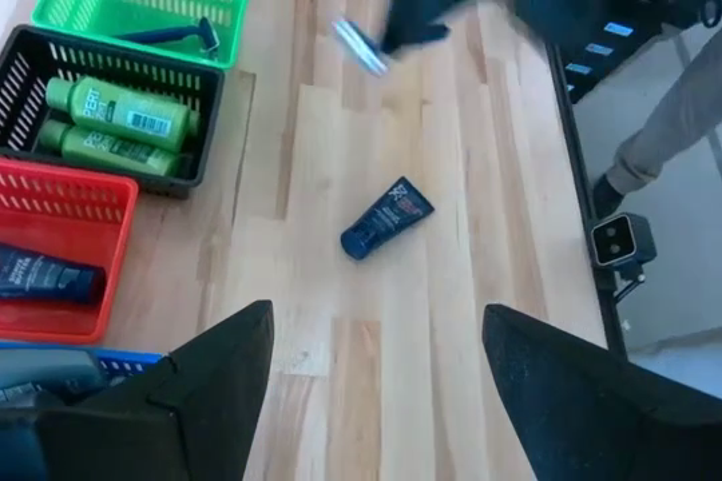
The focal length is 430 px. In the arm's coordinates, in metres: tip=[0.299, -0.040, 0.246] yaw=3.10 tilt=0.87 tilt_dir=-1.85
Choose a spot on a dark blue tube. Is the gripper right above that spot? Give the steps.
Dark blue tube: pixel (400, 207)
Spot straight below the gripper: (268, 419)
Error right in the image ≈ 0.102 m
Error up in the image ≈ 0.179 m
Image right, in the arm's axes = (cos(yaw), sin(yaw)) = (cos(3.10), sin(3.10)) = (-0.999, 0.042)
Image up, in the arm's axes = (-sin(yaw), cos(yaw)) = (-0.042, -0.999)
Move = error right · image right + error up · image up = 0.102 · (-0.999, 0.042) + 0.179 · (-0.042, -0.999) = (-0.109, -0.175) m
Target = tip + move = (0.299, -0.040) + (-0.109, -0.175) = (0.190, -0.215) m
Distance to move = √((-0.109)² + (-0.175)²) = 0.206 m
Lined up (within 0.02 m)? 0.206 ≥ 0.02, so no
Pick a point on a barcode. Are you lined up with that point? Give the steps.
Barcode: pixel (151, 124)
Spot straight below the gripper: (268, 419)
Error right in the image ≈ -0.109 m
Error up in the image ≈ 0.196 m
Image right, in the arm's axes = (cos(yaw), sin(yaw)) = (cos(3.10), sin(3.10)) = (-0.999, 0.042)
Image up, in the arm's axes = (-sin(yaw), cos(yaw)) = (-0.042, -0.999)
Move = error right · image right + error up · image up = -0.109 · (-0.999, 0.042) + 0.196 · (-0.042, -0.999) = (0.101, -0.200) m
Target = tip + move = (0.299, -0.040) + (0.101, -0.200) = (0.400, -0.240) m
Distance to move = √(0.101² + (-0.200)²) = 0.224 m
Lined up (within 0.02 m)? 0.224 ≥ 0.02, so no
